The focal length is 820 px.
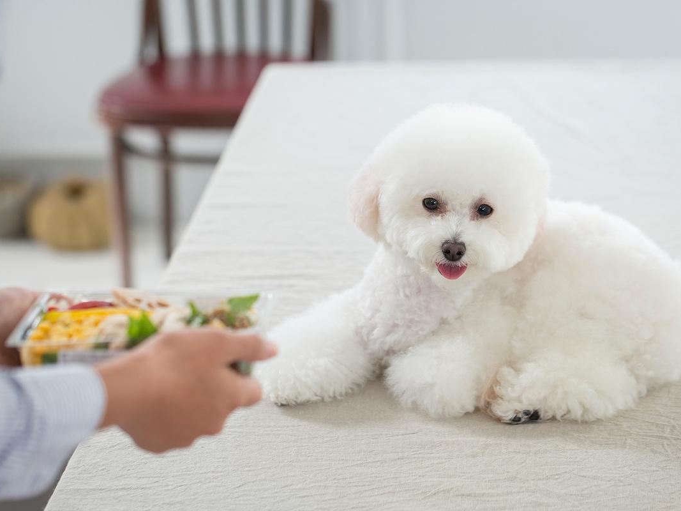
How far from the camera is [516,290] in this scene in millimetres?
1052

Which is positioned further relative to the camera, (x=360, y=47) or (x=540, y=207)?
(x=360, y=47)

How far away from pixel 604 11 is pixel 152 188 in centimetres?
197

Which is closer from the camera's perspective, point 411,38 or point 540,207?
point 540,207

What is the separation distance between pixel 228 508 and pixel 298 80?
5.30 feet

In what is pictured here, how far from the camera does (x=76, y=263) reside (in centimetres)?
319

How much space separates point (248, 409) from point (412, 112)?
1146mm

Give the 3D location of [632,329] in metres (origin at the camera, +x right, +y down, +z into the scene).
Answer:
(0.35, 0.09, 0.98)

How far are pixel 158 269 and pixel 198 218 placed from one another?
1.68 meters

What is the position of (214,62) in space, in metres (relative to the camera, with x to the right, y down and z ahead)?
(-0.43, -0.66, 2.82)

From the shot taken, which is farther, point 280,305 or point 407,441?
point 280,305

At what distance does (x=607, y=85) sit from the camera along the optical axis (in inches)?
85.6

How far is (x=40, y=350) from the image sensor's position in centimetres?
77

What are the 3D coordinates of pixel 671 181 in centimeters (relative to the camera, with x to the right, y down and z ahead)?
(66, -15, 161)

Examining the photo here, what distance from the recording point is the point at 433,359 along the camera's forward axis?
1.00 meters

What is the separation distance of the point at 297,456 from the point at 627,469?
362 millimetres

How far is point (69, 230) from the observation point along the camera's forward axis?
3180 mm

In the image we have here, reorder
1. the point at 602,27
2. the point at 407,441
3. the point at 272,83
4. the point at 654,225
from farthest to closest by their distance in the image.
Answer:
1. the point at 602,27
2. the point at 272,83
3. the point at 654,225
4. the point at 407,441

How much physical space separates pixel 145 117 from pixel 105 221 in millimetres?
877

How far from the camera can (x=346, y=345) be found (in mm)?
1064

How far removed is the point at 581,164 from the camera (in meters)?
1.70

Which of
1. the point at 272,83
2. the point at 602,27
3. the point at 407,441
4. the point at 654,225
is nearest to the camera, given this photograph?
the point at 407,441

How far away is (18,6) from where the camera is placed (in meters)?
3.23
